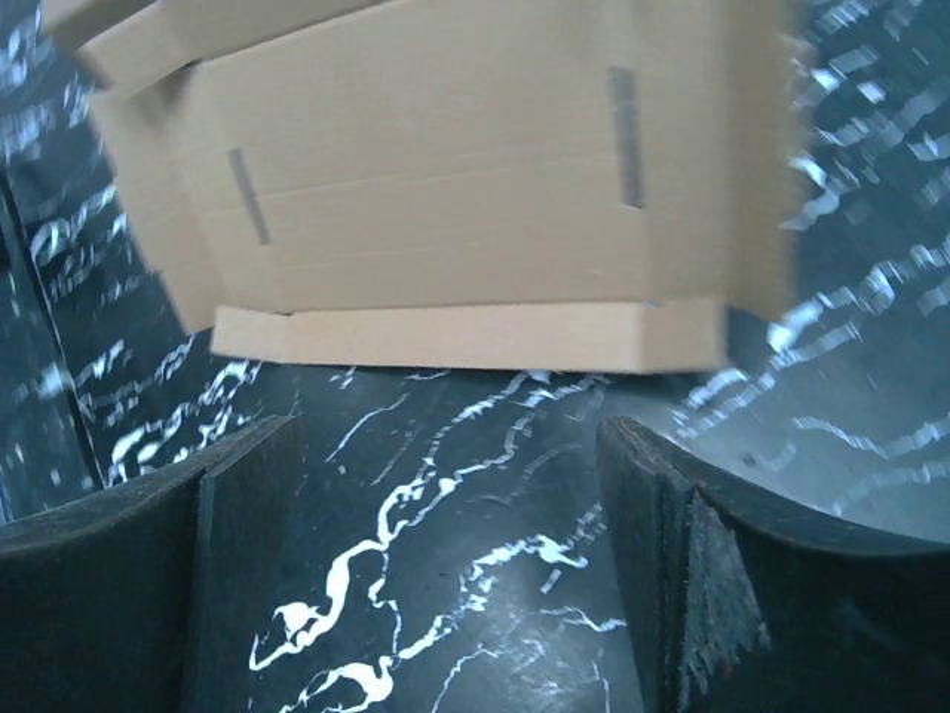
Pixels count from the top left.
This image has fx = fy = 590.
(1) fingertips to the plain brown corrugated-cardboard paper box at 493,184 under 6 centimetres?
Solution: no
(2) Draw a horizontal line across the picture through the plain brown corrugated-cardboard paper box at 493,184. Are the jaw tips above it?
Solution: no
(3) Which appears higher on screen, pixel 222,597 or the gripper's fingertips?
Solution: the gripper's fingertips
